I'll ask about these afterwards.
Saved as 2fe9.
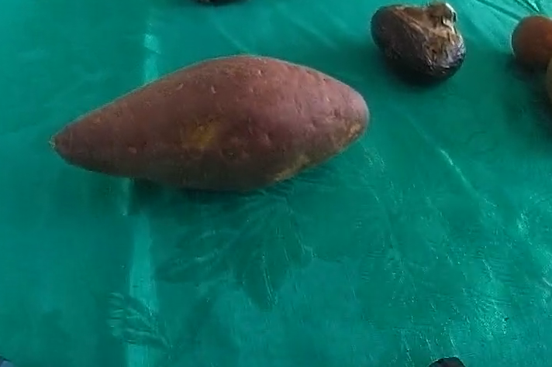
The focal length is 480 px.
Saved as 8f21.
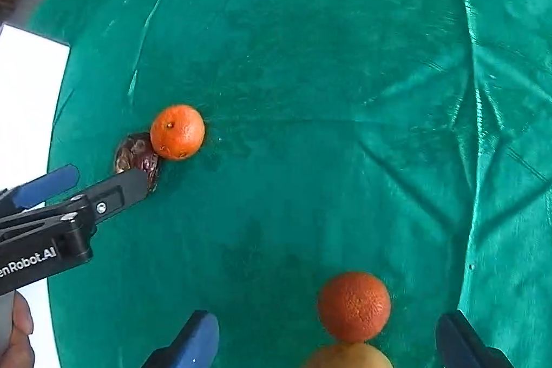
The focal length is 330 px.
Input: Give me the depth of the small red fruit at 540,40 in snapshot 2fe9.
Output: 0.175 metres.
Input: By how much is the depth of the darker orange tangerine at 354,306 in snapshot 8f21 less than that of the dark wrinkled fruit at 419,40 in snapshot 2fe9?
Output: 0.033 metres.
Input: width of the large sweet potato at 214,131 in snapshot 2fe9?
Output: 0.036 metres.
